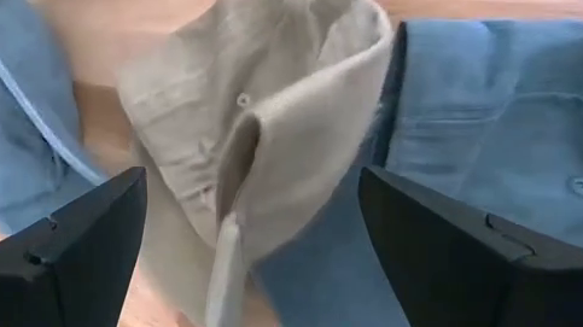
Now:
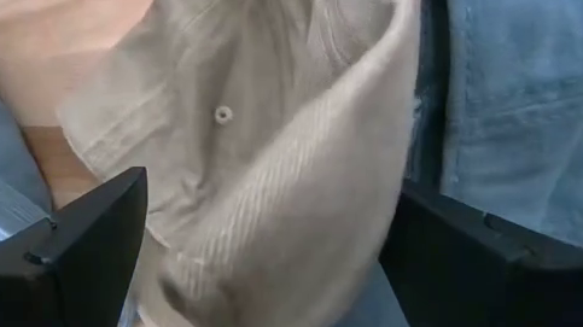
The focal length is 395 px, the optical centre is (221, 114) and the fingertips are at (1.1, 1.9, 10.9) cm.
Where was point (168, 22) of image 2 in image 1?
[222, 23]
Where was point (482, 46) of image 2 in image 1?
[422, 75]
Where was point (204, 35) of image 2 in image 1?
[245, 39]
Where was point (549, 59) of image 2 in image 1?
[461, 92]
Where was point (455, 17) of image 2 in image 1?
[409, 54]
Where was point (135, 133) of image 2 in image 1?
[173, 100]
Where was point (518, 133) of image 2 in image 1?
[439, 137]
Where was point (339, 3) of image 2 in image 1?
[348, 34]
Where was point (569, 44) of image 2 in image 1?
[474, 85]
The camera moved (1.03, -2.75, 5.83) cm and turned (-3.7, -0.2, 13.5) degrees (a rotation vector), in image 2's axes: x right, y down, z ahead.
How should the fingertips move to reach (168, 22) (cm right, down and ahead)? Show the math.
Match in image 1: (222, 23)
Lens distortion: small
With the camera's turn undone = (222, 23) rotated by (3.7, 0.2, -13.5) degrees = (199, -2)
Shift in x = 199 - 168 = 31 px
Pixels from centre = 199 - 221 = -22 px
Depth = (focal length * move right - pixels from centre * move ahead) / shift = (395 * 1.03 - (-22) * 5.83) / 31 = (406.85 - (-128.26)) / 31 = 535.11 / 31 = 17.3 cm
Right of the camera = (x - centre x) * depth / focal length = (168 - 221) * 17.3 / 395 = -2.3 cm
Down from the camera = (y - centre y) * depth / focal length = (22 - 114) * 17.3 / 395 = -4.0 cm
Offset = (right, down, depth) - fingertips = (-2.3, -4.0, 17.3) - (1.1, 1.9, 10.9) = (-3.4, -5.9, 6.4) cm
Would closing now pinch that exact spot? no
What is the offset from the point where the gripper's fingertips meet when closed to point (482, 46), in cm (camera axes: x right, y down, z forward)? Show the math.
Match in image 1: (422, 75)
Lens distortion: small
With the camera's turn undone = (422, 75) rotated by (3.7, 0.2, -13.5) degrees = (408, 2)
Shift in x = 408 - 482 = -74 px
Pixels from centre = 408 - 221 = 187 px
Depth = (focal length * move right - pixels from centre * move ahead) / shift = (395 * 1.03 - 187 * 5.83) / (-74) = (406.85 - 1090.21) / (-74) = -683.36 / (-74) = 9.2 cm
Right of the camera = (x - centre x) * depth / focal length = (482 - 221) * 9.2 / 395 = 6.1 cm
Down from the camera = (y - centre y) * depth / focal length = (46 - 114) * 9.2 / 395 = -1.6 cm
Offset = (right, down, depth) - fingertips = (6.1, -1.6, 9.2) - (1.1, 1.9, 10.9) = (5.0, -3.5, -1.7) cm
Would closing now pinch that exact spot? no
